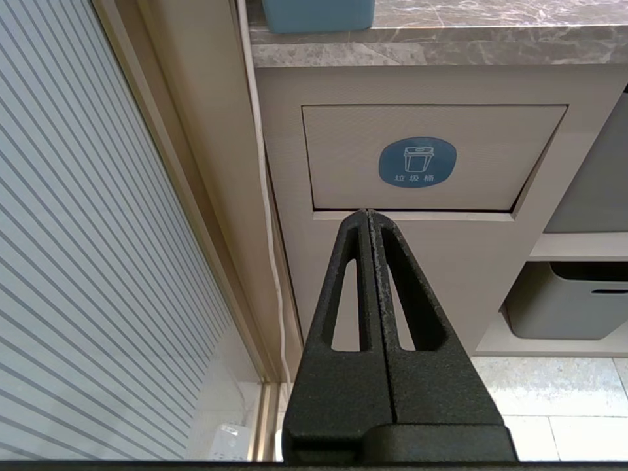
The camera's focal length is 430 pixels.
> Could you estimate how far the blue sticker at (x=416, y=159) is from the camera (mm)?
560
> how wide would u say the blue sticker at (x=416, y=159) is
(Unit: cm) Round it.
10
